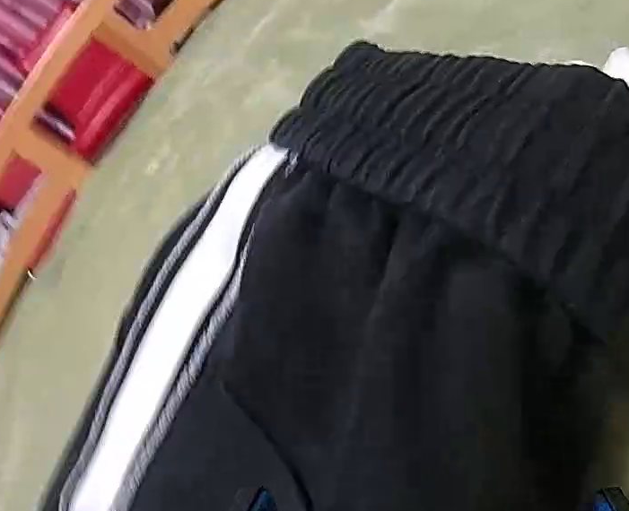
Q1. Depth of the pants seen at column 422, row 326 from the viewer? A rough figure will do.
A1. 12 cm

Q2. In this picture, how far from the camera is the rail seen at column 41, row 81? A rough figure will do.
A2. 99 cm

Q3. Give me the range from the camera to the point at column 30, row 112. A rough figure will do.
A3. 101 cm

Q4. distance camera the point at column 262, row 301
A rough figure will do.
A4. 16 cm

